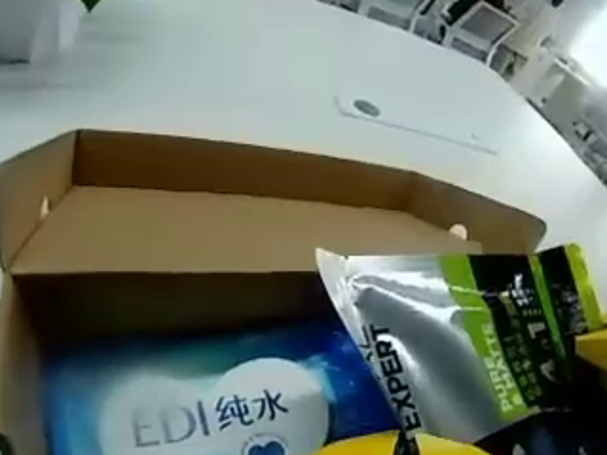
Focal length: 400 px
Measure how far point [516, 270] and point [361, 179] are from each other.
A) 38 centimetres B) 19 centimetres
B)
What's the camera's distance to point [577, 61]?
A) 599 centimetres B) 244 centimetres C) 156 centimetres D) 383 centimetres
D)
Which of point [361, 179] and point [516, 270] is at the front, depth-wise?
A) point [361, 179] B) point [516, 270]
B)
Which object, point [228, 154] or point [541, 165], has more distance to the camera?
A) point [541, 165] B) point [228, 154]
A)
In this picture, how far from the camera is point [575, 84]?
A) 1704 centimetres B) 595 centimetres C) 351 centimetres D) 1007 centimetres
C)
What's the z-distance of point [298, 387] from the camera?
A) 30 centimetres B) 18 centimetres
B)
